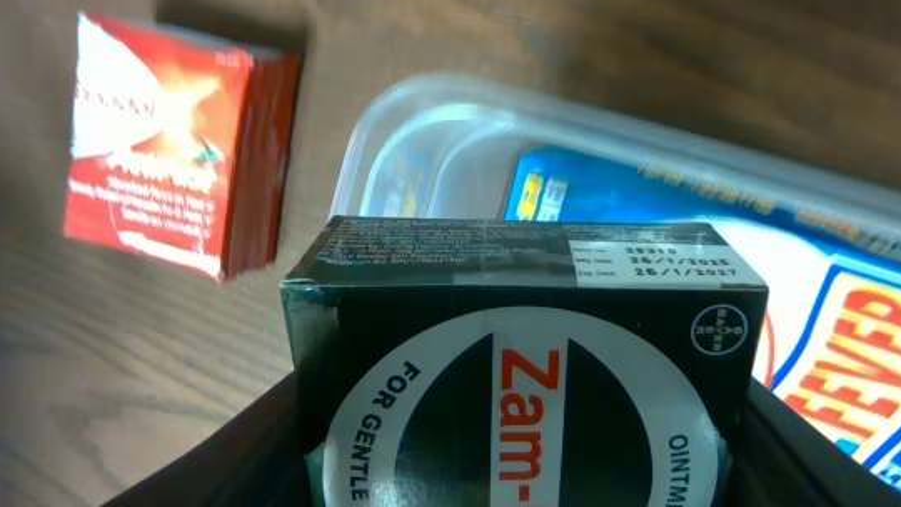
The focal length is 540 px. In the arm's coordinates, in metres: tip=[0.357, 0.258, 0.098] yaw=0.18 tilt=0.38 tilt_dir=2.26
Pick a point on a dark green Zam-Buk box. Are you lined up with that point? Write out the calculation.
Dark green Zam-Buk box: pixel (524, 351)
Spot straight below the gripper: (524, 403)
Gap right in the picture ≈ 0.005 m
Gap up in the picture ≈ 0.018 m
Picture right, in the arm's axes = (cos(yaw), sin(yaw)) = (cos(0.18), sin(0.18)) = (0.984, 0.179)
Picture up, in the arm's axes = (-sin(yaw), cos(yaw)) = (-0.179, 0.984)
Move = gap right · picture right + gap up · picture up = 0.005 · (0.984, 0.179) + 0.018 · (-0.179, 0.984) = (0.002, 0.019) m
New position = tip + move = (0.357, 0.258) + (0.002, 0.019) = (0.359, 0.277) m
Length of the move = √(0.002² + 0.019²) = 0.019 m
Lined up (within 0.02 m)? 0.019 < 0.02, so yes
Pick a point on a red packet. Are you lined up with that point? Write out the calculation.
Red packet: pixel (184, 95)
Spot straight below the gripper: (524, 403)
Gap right in the picture ≈ -0.134 m
Gap up in the picture ≈ 0.063 m
Picture right, in the arm's axes = (cos(yaw), sin(yaw)) = (cos(0.18), sin(0.18)) = (0.984, 0.179)
Picture up, in the arm's axes = (-sin(yaw), cos(yaw)) = (-0.179, 0.984)
Move = gap right · picture right + gap up · picture up = -0.134 · (0.984, 0.179) + 0.063 · (-0.179, 0.984) = (-0.143, 0.038) m
New position = tip + move = (0.357, 0.258) + (-0.143, 0.038) = (0.214, 0.296) m
Length of the move = √((-0.143)² + 0.038²) = 0.148 m
Lined up (within 0.02 m)? 0.148 ≥ 0.02, so no
